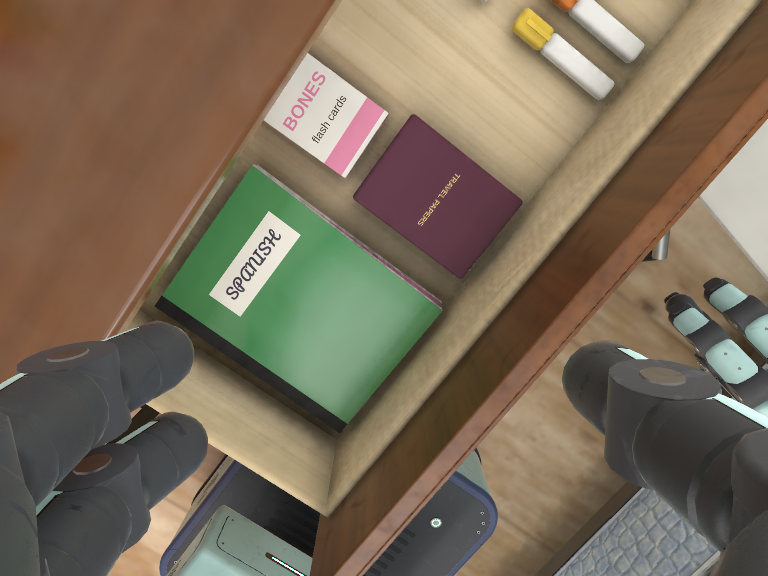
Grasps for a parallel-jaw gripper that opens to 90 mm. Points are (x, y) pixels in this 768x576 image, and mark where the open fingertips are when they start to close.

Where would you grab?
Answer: [[547, 76], [575, 38]]

